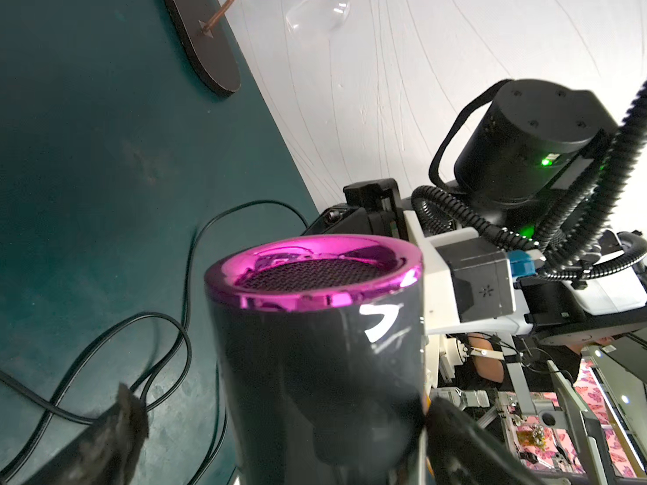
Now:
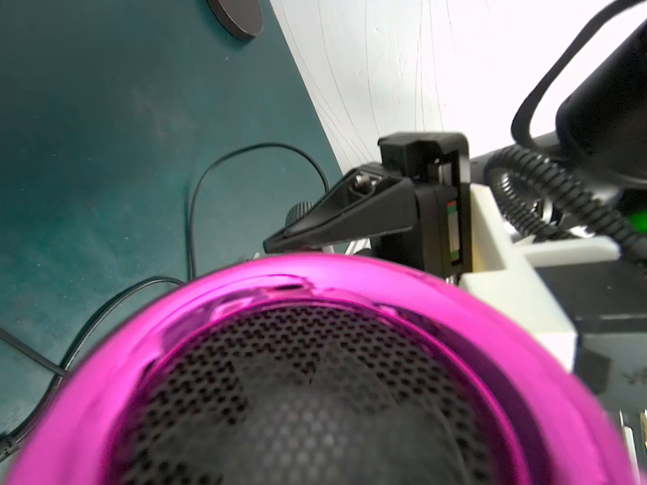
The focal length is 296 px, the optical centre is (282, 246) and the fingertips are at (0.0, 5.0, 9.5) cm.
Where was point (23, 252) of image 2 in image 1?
[20, 292]
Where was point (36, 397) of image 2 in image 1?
[26, 435]
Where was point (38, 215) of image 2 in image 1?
[35, 256]
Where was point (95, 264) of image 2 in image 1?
[87, 302]
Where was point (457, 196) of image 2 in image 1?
[396, 217]
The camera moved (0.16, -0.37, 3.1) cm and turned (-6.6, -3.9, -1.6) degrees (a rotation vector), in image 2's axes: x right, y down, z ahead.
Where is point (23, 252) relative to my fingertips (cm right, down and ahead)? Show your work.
Match in image 1: (20, 292)
Lens distortion: small
Corrected for the turn = (20, 292) rotated by (6.6, 3.9, 1.6) degrees = (56, 249)
Disparity in x = 56 - 23 = 33 px
Pixels from centre = 56 - 282 = -226 px
Depth = (focal length · move right - pixels from centre · move ahead) / disparity = (296 · 0.16 - (-226) · 3.1) / 33 = (47.36 - (-700.6)) / 33 = 747.96 / 33 = 22.7 cm
Right of the camera = (x - centre x) · depth / focal length = (23 - 282) · 22.7 / 296 = -19.9 cm
Down from the camera = (y - centre y) · depth / focal length = (252 - 246) · 22.7 / 296 = 0.5 cm
From the fingertips = (right, down, depth) - fingertips = (-19.9, 0.5, 22.7) - (0.0, 5.0, 9.5) = (-19.9, -4.5, 13.2) cm
If I closed now, would that point be between the fingertips? no
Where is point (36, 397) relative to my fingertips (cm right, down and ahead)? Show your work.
Match in image 1: (26, 435)
Lens distortion: small
Corrected for the turn = (26, 435) rotated by (6.6, 3.9, 1.6) degrees = (69, 376)
Disparity in x = 69 - 36 = 33 px
Pixels from centre = 69 - 282 = -213 px
Depth = (focal length · move right - pixels from centre · move ahead) / disparity = (296 · 0.16 - (-213) · 3.1) / 33 = (47.36 - (-660.3)) / 33 = 707.66 / 33 = 21.4 cm
Right of the camera ≈ -17.8 cm
Down from the camera ≈ 10.3 cm
From the fingertips = (right, down, depth) - fingertips = (-17.8, 10.3, 21.4) - (0.0, 5.0, 9.5) = (-17.8, 5.3, 11.9) cm
If I closed now, would that point be between the fingertips? no
